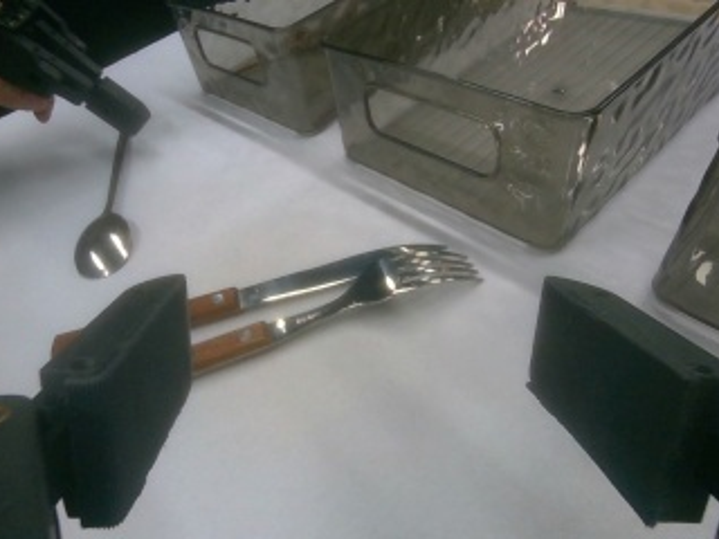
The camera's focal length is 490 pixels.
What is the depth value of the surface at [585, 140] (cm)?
approximately 19.6 centimeters

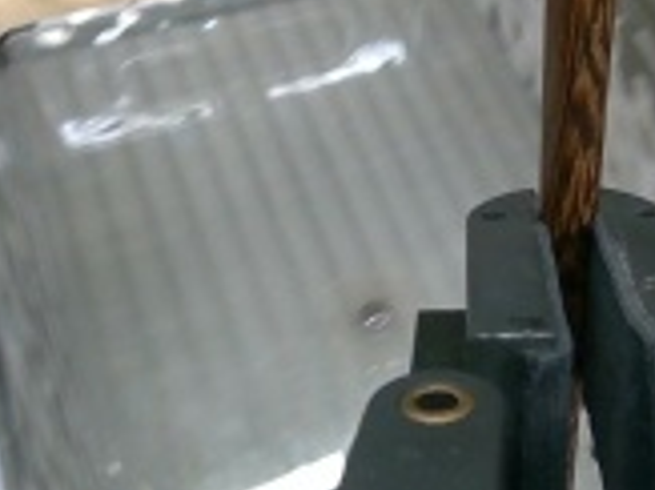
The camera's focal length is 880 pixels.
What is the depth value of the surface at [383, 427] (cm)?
approximately 6.9 centimeters

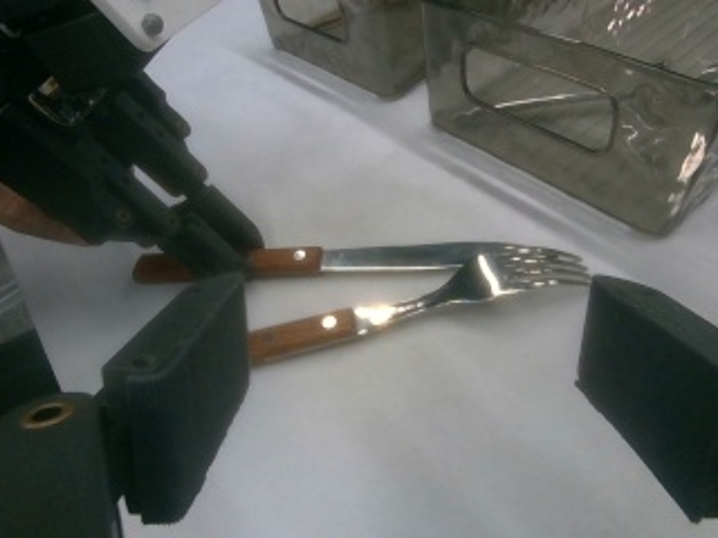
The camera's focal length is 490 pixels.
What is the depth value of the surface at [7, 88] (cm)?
approximately 15.4 centimeters

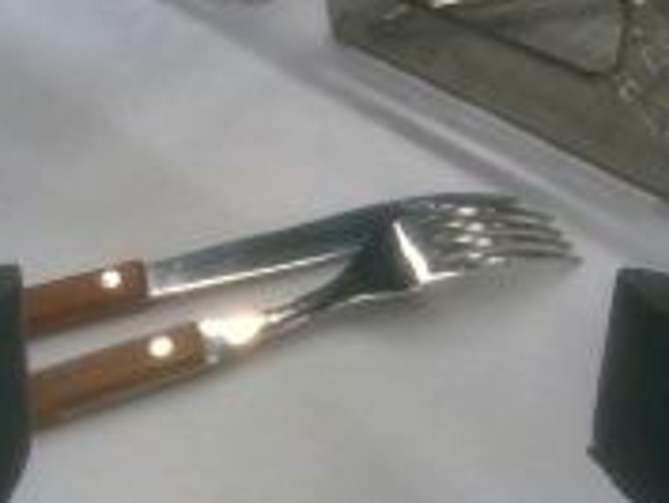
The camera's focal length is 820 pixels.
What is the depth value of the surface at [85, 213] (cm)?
approximately 26.0 centimeters

